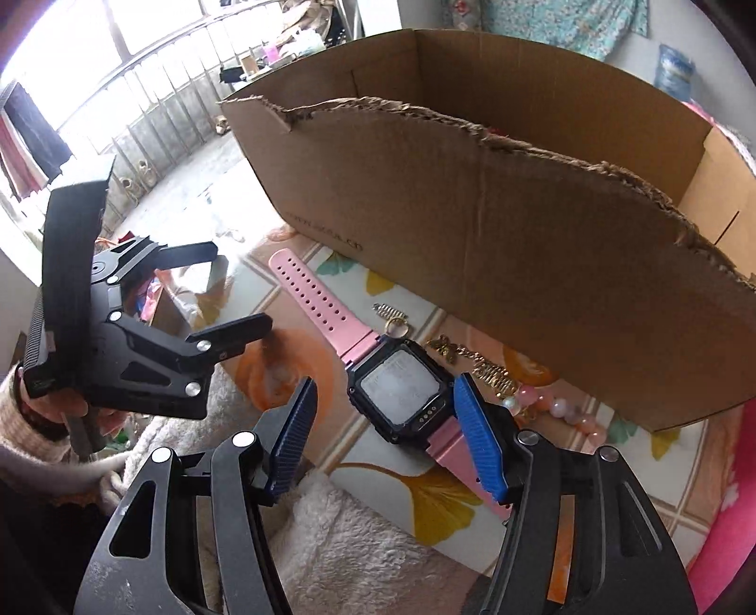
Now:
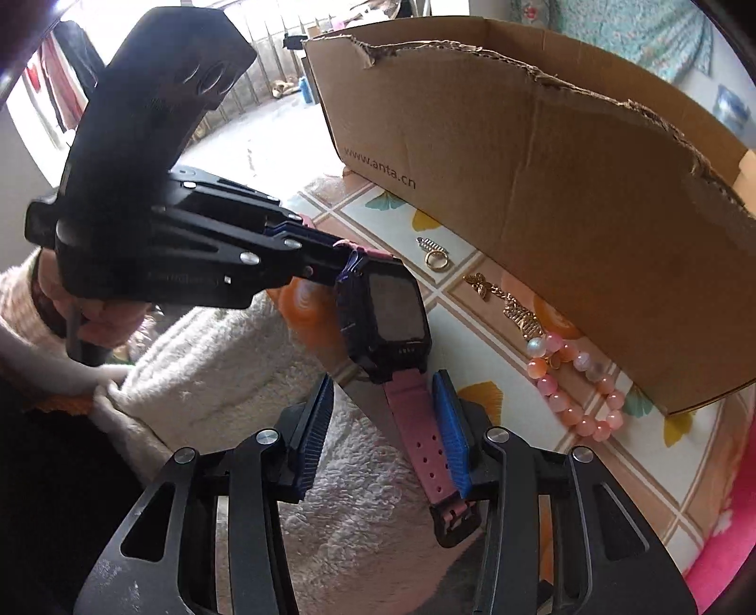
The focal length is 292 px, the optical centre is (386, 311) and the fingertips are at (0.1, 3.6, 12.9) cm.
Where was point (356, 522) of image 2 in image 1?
[370, 583]
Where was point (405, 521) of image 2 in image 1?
[414, 574]
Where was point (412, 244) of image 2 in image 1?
[370, 312]
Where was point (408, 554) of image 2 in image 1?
[426, 597]
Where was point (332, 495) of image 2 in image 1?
[343, 564]
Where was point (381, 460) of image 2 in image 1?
[379, 529]
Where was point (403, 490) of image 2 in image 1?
[405, 551]
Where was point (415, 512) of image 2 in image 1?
[420, 566]
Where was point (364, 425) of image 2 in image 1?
[356, 501]
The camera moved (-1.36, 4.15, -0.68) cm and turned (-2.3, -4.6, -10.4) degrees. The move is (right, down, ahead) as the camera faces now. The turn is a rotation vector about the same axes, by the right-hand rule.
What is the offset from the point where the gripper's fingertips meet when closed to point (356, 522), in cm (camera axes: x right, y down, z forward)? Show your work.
Match in image 1: (370, 583)
Lens distortion: too large to triangulate
Depth by eye: about 14.7 cm
Right of the camera: about -1.9 cm
Down from the camera: about 13.3 cm
From the fingertips = (right, down, depth) - fingertips = (-1.9, 13.3, 14.7) - (0.1, 3.6, 12.9) = (-2.0, 9.7, 1.8) cm
Between the fingers? no
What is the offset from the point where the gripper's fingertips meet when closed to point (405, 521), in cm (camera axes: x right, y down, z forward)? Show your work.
Match in image 1: (414, 574)
Lens distortion: too large to triangulate
Depth by eye: about 14.4 cm
Right of the camera: about 1.1 cm
Down from the camera: about 12.8 cm
From the fingertips = (right, down, depth) - fingertips = (1.1, 12.8, 14.4) - (0.1, 3.6, 12.9) = (1.0, 9.2, 1.5) cm
Between the fingers? no
